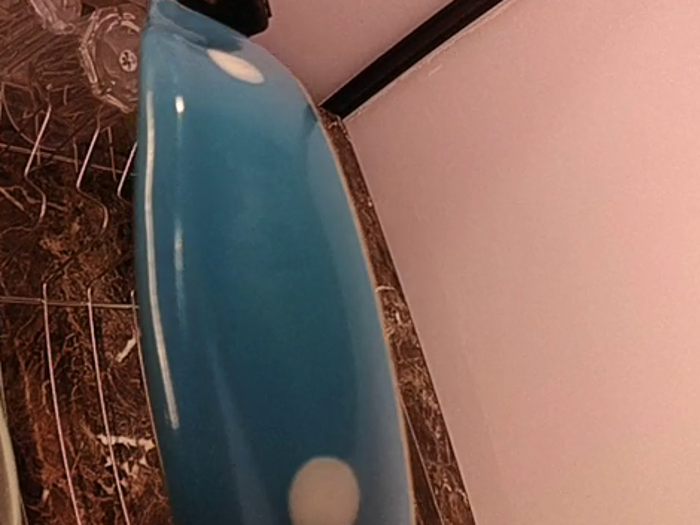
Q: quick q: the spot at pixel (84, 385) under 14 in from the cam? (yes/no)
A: yes
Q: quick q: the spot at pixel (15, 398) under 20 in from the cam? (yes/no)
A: yes
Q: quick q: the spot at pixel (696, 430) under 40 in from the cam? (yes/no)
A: yes
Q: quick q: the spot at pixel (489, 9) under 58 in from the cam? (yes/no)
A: yes
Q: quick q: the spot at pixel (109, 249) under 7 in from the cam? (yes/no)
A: no
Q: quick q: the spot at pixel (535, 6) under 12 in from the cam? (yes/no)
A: no
